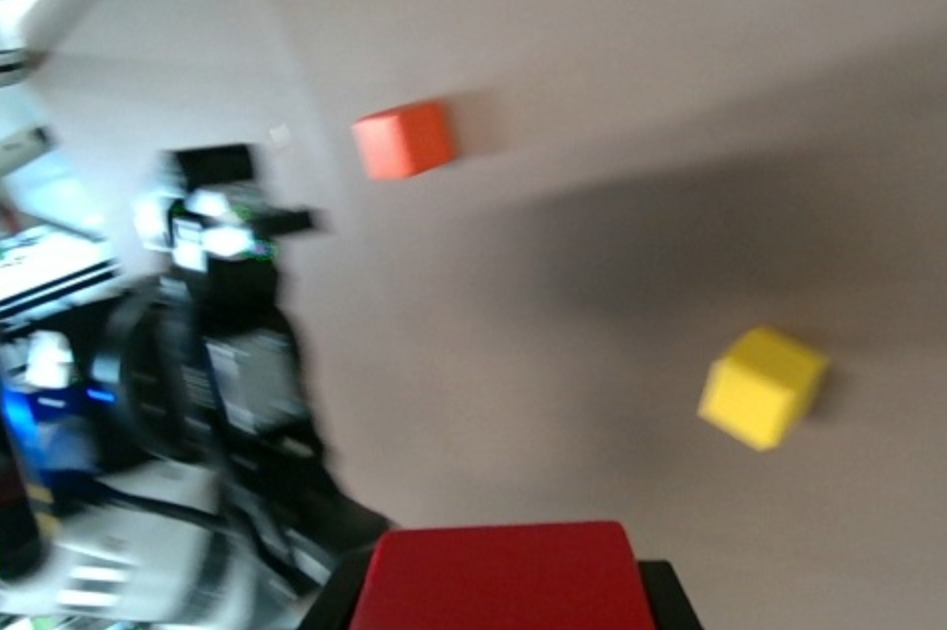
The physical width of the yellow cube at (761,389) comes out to 7.2 cm.
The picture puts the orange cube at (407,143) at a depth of 59.8 cm.
